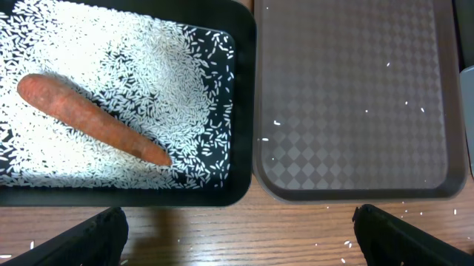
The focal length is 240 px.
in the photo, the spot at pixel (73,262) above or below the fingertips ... below
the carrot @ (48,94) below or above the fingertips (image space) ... above
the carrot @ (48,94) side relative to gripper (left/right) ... left
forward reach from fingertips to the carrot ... 4.1 inches
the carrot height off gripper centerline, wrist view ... 0.7 inches up
